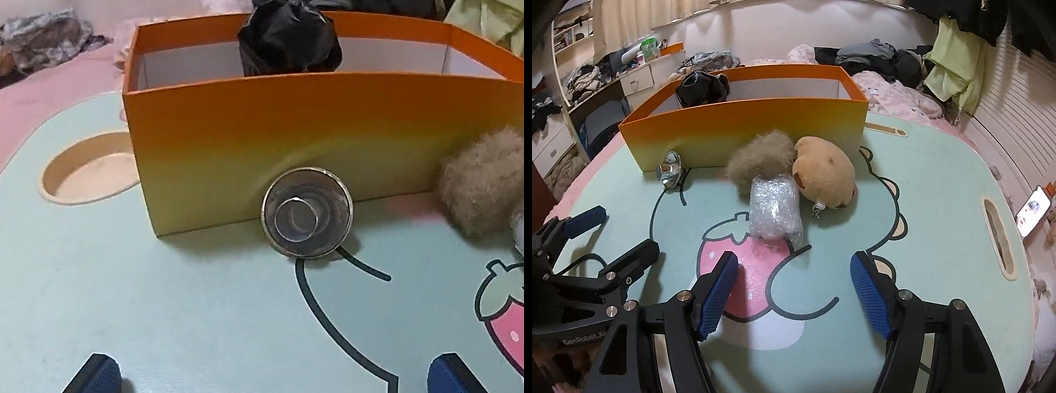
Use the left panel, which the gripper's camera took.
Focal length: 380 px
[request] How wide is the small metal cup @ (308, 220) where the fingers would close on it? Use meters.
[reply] 0.037 m
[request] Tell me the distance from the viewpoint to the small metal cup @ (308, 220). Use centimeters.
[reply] 15.2 cm
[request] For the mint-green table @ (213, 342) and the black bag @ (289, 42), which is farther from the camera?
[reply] the black bag
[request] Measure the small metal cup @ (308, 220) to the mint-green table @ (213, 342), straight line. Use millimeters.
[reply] 62 mm
